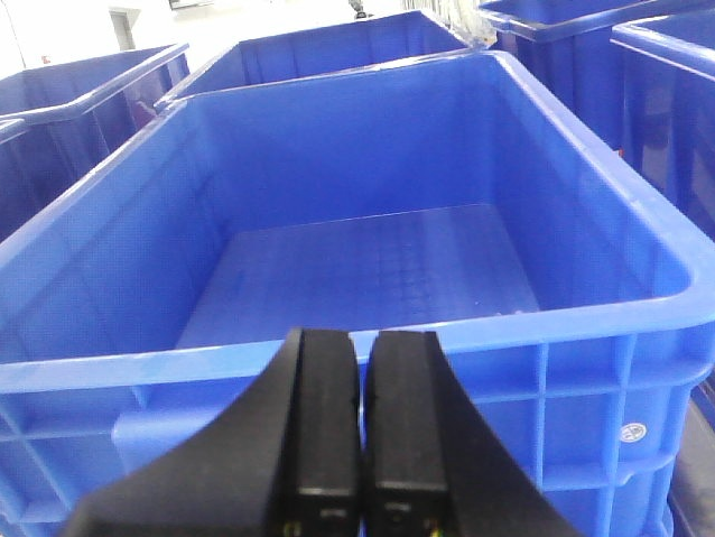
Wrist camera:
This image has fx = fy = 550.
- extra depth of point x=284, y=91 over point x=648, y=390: 33 centimeters
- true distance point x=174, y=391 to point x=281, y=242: 39 centimeters
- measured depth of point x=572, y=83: 64 centimeters
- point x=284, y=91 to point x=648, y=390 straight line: 43 centimeters
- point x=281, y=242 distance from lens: 58 centimeters
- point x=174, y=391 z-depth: 20 centimeters
